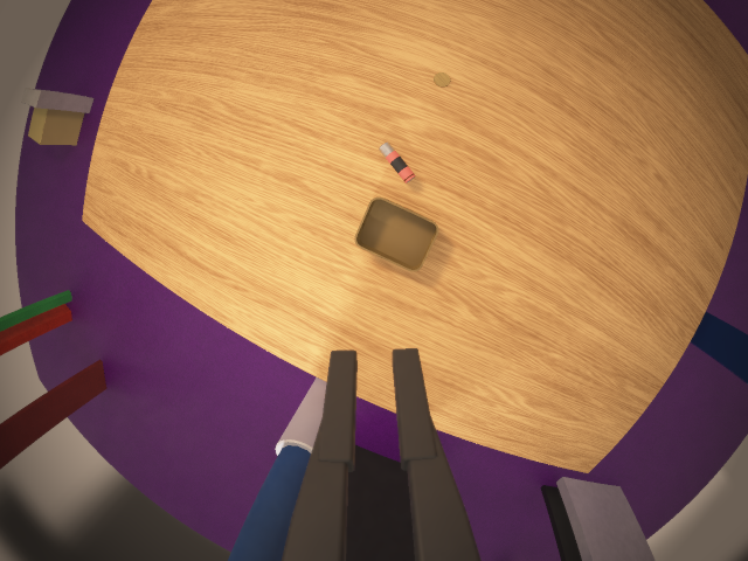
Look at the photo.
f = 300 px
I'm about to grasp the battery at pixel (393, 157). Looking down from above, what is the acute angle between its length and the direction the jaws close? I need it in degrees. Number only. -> 54
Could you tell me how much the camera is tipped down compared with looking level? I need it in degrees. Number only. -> 73
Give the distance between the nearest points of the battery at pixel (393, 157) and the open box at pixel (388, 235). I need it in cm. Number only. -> 2.5
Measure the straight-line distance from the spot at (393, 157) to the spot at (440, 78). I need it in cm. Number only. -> 11.5
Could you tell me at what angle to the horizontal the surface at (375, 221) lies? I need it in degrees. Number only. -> 1
